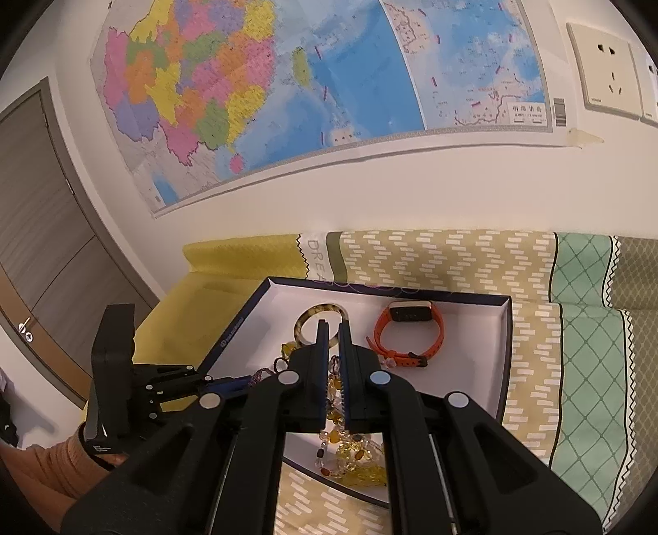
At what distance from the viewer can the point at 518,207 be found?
0.688 feet

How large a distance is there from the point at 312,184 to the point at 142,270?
4.593 ft

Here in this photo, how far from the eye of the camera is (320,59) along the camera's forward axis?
0.197 meters

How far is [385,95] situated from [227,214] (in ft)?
1.173

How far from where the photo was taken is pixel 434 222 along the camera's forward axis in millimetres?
273

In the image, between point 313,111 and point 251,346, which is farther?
point 251,346

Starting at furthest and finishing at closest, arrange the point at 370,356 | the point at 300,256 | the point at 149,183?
the point at 149,183 > the point at 300,256 > the point at 370,356

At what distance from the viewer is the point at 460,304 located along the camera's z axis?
21.1cm

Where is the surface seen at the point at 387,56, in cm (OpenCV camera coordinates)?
(5.3, -19.5, 17.3)

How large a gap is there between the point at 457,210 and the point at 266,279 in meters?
0.258

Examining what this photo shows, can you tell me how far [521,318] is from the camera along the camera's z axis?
186mm

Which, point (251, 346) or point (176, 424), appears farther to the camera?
point (251, 346)

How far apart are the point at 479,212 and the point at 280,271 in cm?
31.3

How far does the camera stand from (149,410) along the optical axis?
0.473 ft

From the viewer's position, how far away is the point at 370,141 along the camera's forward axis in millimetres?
246

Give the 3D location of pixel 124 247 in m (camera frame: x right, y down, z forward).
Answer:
(-1.180, -0.102, 1.082)

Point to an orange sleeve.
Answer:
[49, 465]

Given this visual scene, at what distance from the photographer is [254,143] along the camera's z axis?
1.017ft
